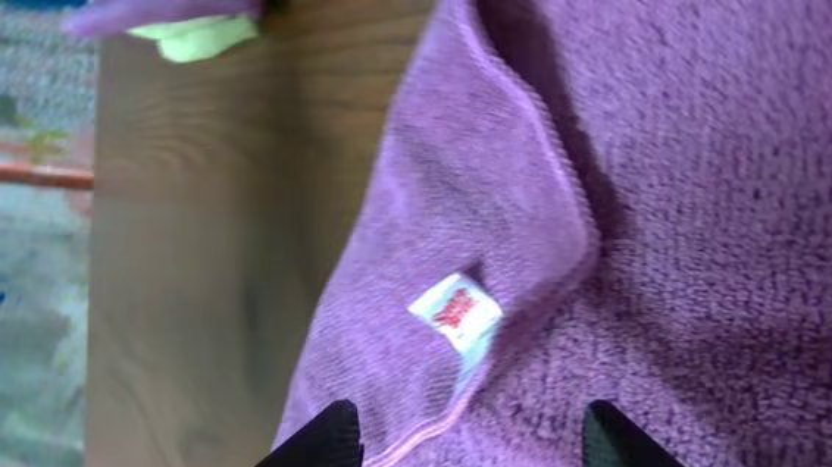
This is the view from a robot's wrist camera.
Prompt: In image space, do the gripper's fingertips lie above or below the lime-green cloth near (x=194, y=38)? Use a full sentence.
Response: The gripper's fingertips appear below the lime-green cloth near (x=194, y=38) in the shot.

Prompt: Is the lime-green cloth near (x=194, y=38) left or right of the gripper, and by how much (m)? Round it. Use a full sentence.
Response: Lining my fingers up with the lime-green cloth near (x=194, y=38) takes a sideways move of 0.18 metres left.

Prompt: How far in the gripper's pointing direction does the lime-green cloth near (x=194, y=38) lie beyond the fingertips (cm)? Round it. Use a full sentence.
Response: The forward offset of the lime-green cloth near (x=194, y=38) from the gripper's fingertips along the gripper's pointing direction is 26 centimetres.

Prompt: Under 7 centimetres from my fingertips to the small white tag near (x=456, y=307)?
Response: yes

